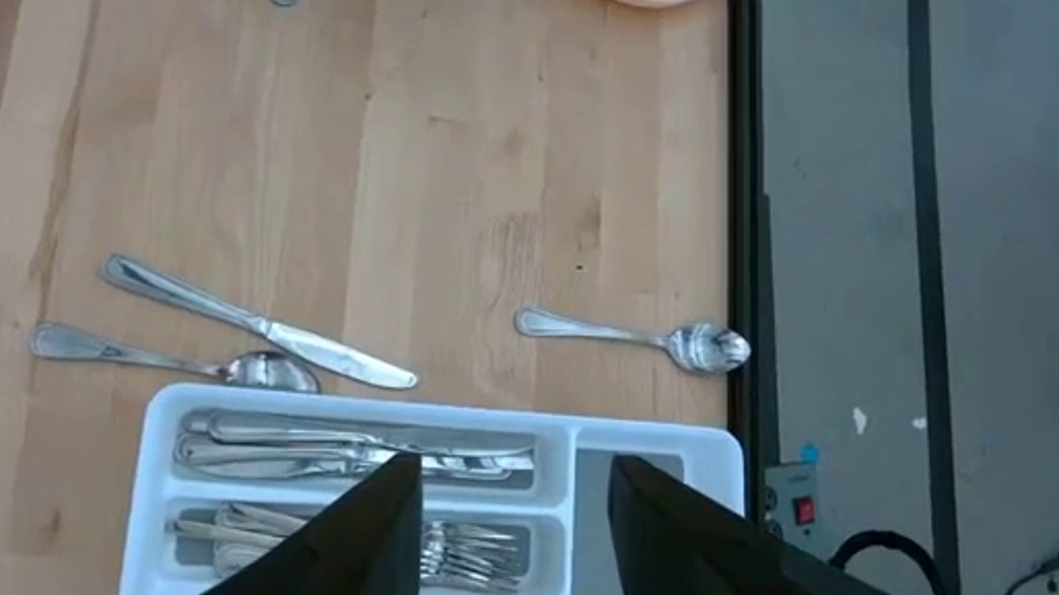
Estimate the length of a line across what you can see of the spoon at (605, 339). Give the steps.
True size ≈ 17.3 cm
Opposite edges: (520, 332), (748, 352)
Size in pixels = sqrt((748 - 520)^2 + (352 - 332)^2) = 229 px
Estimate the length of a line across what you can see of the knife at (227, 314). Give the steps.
True size ≈ 21.7 cm
Opposite edges: (103, 264), (411, 388)
Size in pixels = sqrt((411 - 103)^2 + (388 - 264)^2) = 332 px
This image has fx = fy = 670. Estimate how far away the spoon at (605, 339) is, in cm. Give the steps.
Depth = focal length * true size / size in pixels = 670 * 17.3 / 229 = 50.6 cm
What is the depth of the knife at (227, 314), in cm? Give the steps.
Depth = focal length * true size / size in pixels = 670 * 21.7 / 332 = 43.8 cm
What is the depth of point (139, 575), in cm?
37.3
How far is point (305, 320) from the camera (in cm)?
45.4
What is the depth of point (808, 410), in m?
1.561
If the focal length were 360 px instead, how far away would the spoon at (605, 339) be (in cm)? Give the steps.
Depth = focal length * true size / size in pixels = 360 * 17.3 / 229 = 27.2 cm
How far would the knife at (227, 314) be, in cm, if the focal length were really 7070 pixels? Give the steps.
Depth = focal length * true size / size in pixels = 7070 * 21.7 / 332 = 462.1 cm
